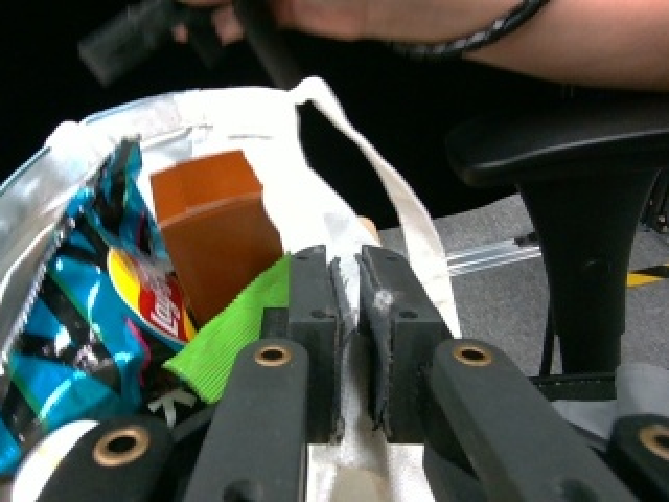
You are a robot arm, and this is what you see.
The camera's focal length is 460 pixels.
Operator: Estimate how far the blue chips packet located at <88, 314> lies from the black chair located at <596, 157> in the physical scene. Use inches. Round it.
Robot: 13 in
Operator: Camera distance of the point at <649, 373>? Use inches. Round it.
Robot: 12 in
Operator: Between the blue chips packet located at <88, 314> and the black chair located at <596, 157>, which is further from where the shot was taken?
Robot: the black chair
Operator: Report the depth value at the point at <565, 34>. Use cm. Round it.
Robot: 31 cm
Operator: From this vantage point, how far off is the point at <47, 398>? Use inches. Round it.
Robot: 5 in
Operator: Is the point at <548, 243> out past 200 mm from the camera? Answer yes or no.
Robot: yes
